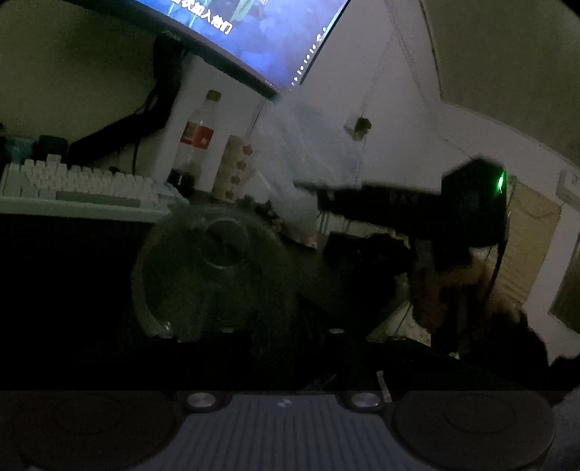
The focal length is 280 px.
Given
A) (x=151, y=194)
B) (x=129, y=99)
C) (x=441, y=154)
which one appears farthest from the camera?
(x=441, y=154)

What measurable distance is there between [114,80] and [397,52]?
1.427 m

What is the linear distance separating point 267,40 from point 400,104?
139.2 cm

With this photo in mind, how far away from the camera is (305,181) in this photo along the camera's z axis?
0.711 feet

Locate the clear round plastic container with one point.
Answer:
[211,269]

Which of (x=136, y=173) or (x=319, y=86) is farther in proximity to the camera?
(x=319, y=86)

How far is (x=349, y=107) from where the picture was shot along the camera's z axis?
111.8cm

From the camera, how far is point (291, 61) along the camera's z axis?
45.9cm

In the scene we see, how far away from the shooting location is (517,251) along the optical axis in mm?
2006

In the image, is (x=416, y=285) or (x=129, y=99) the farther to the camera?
(x=129, y=99)

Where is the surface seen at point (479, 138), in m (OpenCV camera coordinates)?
(1.754, -0.922, 2.040)

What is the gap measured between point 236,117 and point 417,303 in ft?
2.248

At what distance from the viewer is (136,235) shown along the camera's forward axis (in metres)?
0.288

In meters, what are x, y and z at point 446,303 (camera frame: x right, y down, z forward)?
(0.140, 0.059, 0.216)

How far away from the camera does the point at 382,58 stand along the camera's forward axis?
1.144m

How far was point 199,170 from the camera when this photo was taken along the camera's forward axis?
0.563m

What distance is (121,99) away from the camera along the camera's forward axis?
18.08 inches

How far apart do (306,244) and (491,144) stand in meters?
2.479
